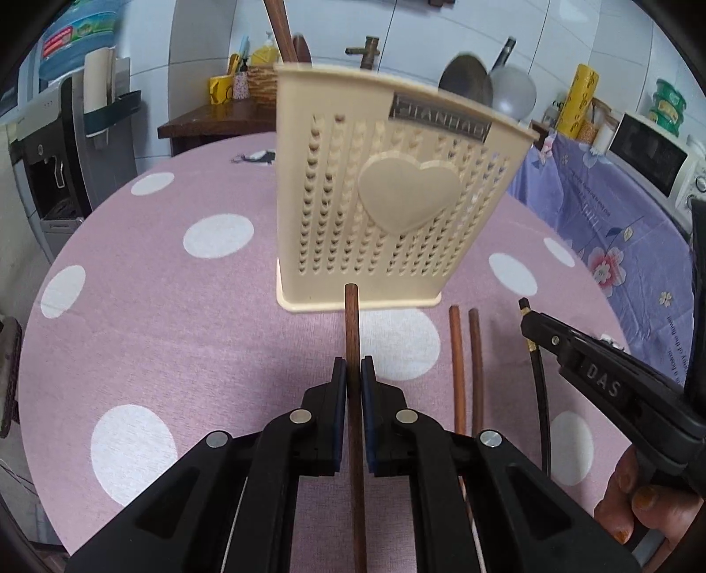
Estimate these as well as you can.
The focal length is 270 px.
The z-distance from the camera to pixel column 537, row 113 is 30.3 inches.
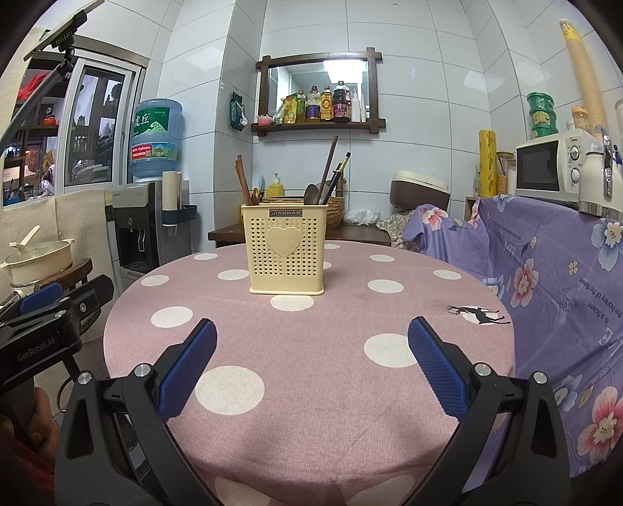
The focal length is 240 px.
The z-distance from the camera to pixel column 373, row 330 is 11.9 inches.
